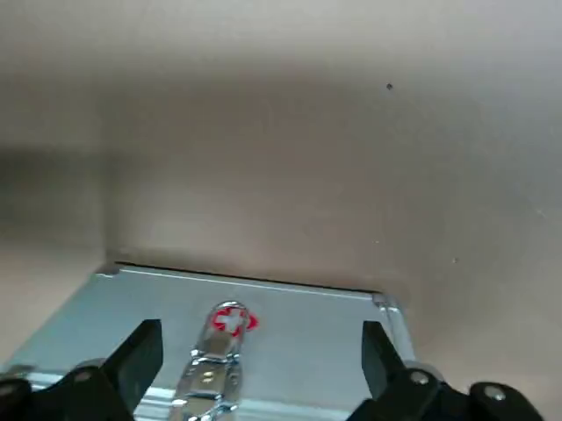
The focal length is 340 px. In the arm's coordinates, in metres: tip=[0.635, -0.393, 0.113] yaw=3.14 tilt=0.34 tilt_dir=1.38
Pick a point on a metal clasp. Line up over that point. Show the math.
Metal clasp: at (207, 390)
Going straight down, the gripper lands at: (283, 216)
Gap right in the picture ~ -0.031 m
Gap up in the picture ~ -0.045 m
Picture right, in the arm's axes = (cos(yaw), sin(yaw)) = (cos(3.14), sin(3.14)) = (-1.000, 0.002)
Picture up, in the arm's axes = (-sin(yaw), cos(yaw)) = (-0.002, -1.000)
Move = gap right * picture right + gap up * picture up = -0.031 * (-1.000, 0.002) + (-0.045) * (-0.002, -1.000) = (0.031, 0.045) m
Goal = tip + move = (0.635, -0.393) + (0.031, 0.045) = (0.666, -0.348) m
Length of the move = sqrt(0.031**2 + 0.045**2) = 0.055 m
Lined up already (within 0.02 m)? 0.055 >= 0.02, so no
